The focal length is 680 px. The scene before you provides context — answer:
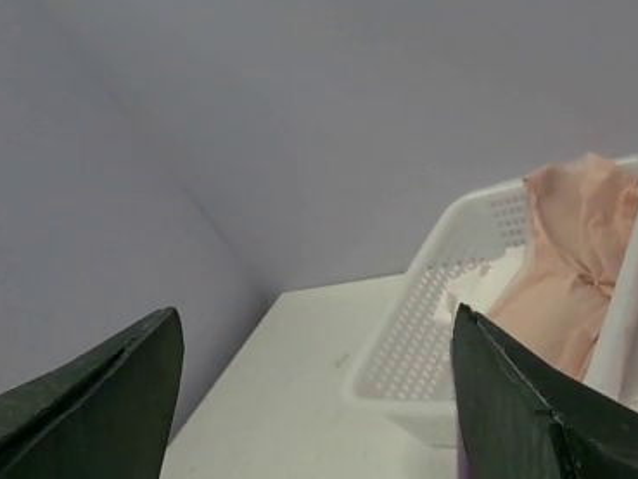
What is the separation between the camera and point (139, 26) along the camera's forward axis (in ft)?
3.085

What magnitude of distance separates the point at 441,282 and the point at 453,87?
0.223m

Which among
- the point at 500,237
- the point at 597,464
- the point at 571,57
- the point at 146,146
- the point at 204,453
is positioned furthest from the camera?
the point at 146,146

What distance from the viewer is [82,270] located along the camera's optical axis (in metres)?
0.986

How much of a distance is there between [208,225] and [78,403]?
1.076 meters

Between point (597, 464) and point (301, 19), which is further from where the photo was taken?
point (301, 19)

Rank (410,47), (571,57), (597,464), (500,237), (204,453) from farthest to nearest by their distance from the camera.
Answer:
(204,453), (500,237), (410,47), (571,57), (597,464)

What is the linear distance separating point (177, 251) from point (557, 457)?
106.1 cm

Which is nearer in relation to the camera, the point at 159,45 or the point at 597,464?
the point at 597,464

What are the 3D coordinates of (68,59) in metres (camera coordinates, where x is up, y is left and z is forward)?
(0.270, 0.375, 1.027)

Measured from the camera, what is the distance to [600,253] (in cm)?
67.6

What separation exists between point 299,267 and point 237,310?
0.462 feet

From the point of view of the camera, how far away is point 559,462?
76mm

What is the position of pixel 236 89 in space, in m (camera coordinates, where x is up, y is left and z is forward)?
(0.205, 0.112, 0.930)

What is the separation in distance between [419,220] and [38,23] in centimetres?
62.4

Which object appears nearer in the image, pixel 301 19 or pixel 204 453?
pixel 301 19

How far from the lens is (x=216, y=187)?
1.089m

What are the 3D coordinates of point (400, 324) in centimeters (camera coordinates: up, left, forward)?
(-9.1, -8.8, 73.2)

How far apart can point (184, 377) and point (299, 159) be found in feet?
1.290

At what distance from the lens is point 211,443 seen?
0.926m

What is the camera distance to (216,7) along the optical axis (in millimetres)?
854

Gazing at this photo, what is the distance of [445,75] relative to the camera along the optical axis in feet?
2.496

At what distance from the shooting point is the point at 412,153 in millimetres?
855
